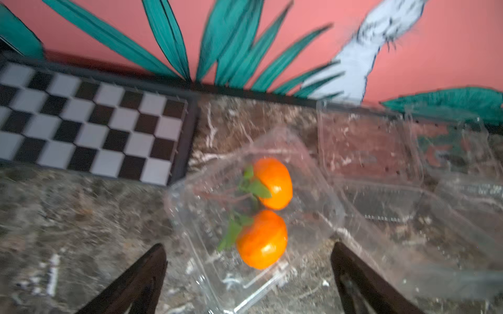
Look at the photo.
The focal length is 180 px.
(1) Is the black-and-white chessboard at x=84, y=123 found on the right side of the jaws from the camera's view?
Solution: no
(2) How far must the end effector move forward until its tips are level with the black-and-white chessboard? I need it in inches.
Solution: 5.6 inches.
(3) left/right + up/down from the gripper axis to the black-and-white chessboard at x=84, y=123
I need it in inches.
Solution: It's 7.7 inches to the left and 0.8 inches up.
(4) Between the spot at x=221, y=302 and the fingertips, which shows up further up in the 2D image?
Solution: The fingertips are further up in the 2D image.
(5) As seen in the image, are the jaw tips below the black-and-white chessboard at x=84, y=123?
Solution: Yes.
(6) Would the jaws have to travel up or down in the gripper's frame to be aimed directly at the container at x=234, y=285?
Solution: To aim directly at the container at x=234, y=285, the end effector must shift, in its own frame, down.
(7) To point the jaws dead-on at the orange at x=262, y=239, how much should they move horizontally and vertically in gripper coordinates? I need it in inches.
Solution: The alignment correction needed for the orange at x=262, y=239 in the tool frame is 0.6 inches to the right and 2.7 inches down.
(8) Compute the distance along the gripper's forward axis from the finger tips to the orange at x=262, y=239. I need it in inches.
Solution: 2.4 inches.
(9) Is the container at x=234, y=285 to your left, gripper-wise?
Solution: yes
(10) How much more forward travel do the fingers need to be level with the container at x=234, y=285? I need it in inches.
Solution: Looks like 2.5 inches.
